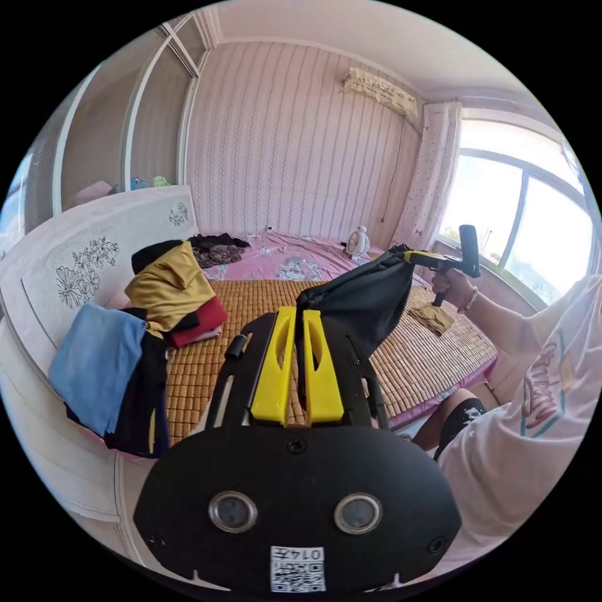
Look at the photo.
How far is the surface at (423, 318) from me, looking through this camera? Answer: 94.7 cm
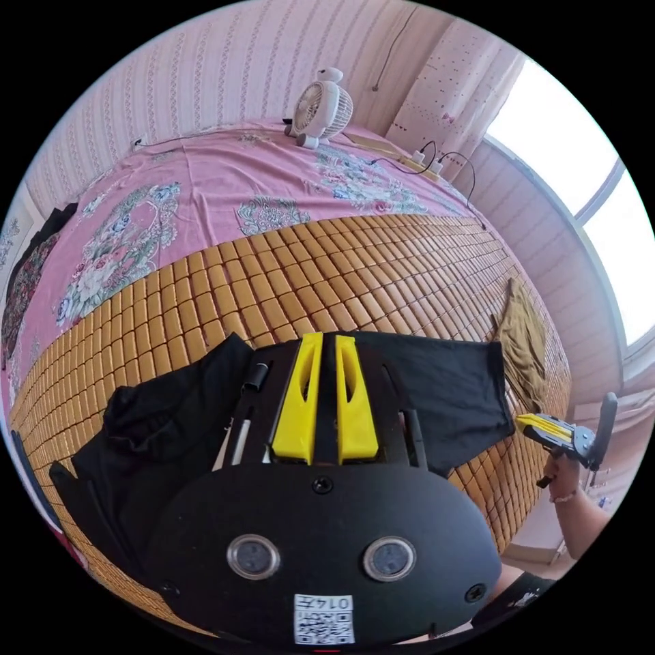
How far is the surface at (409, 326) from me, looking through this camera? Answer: 27.3 cm
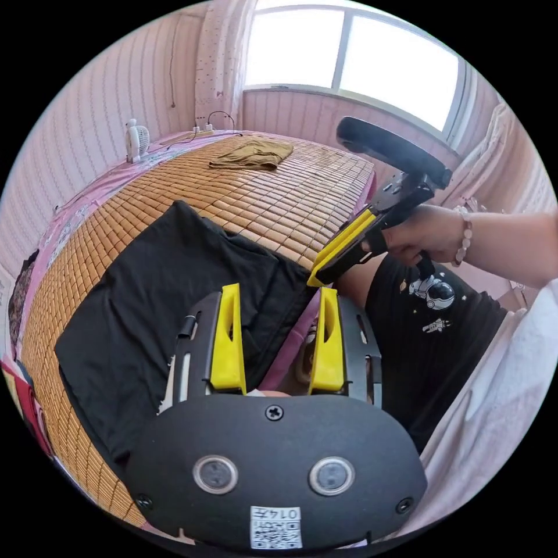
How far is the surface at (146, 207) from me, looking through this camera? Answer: 35.4 cm
